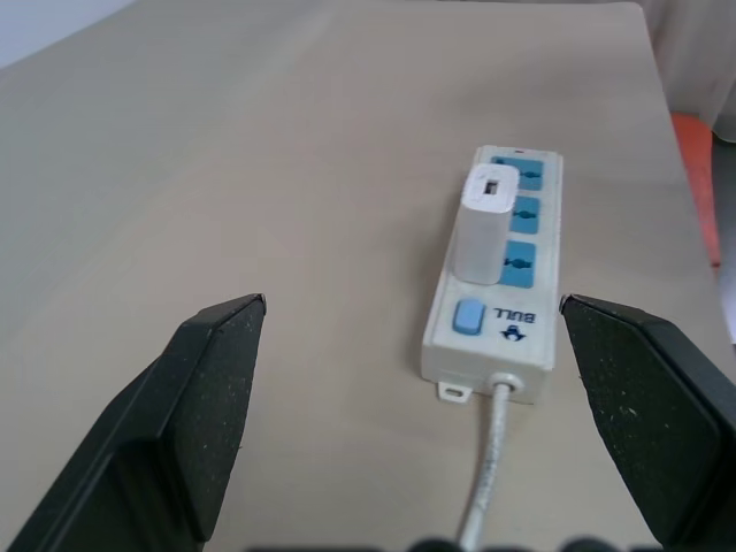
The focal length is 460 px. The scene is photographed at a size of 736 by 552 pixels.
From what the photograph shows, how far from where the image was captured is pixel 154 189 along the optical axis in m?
0.360

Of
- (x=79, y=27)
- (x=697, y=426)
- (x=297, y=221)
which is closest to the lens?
(x=697, y=426)

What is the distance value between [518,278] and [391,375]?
0.079m

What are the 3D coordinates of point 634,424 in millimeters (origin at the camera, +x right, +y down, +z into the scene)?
(45, 25, 76)

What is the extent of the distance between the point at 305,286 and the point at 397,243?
6.6 centimetres

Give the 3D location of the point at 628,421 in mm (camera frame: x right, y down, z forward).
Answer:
(45, 25, 78)

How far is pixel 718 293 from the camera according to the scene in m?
0.249

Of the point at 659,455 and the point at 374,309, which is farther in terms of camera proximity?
the point at 374,309

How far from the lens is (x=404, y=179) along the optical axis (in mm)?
344

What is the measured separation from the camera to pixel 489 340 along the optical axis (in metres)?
0.199

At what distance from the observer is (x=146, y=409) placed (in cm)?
6.1

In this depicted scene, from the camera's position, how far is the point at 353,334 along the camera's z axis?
24.8 centimetres

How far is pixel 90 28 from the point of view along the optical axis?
68.6cm

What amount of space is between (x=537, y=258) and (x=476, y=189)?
2.23 inches

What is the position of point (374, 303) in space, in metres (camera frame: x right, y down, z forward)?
(0.003, 0.015, 0.261)

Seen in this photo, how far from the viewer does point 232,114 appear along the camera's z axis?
44.0 cm

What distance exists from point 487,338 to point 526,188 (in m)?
0.115

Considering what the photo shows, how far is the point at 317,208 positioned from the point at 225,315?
0.249 metres

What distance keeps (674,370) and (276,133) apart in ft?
1.280

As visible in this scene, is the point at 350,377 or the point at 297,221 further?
the point at 297,221

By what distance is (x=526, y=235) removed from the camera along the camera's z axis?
0.243 m

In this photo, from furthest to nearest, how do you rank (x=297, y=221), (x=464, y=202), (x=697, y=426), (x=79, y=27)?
(x=79, y=27) > (x=297, y=221) > (x=464, y=202) > (x=697, y=426)

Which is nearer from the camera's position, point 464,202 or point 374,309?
point 464,202
